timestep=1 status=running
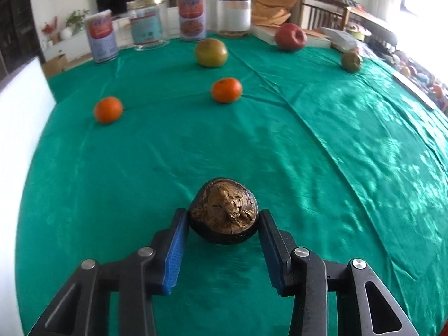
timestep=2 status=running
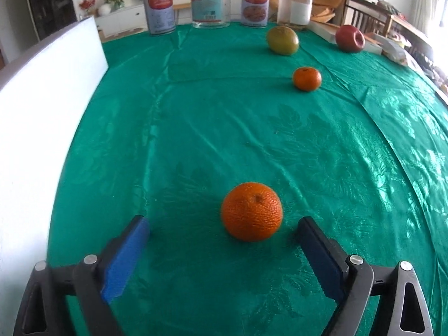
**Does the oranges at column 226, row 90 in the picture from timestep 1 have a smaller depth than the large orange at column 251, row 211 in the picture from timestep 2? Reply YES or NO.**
NO

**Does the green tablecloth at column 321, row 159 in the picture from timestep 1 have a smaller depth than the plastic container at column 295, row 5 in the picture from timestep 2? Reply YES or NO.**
YES

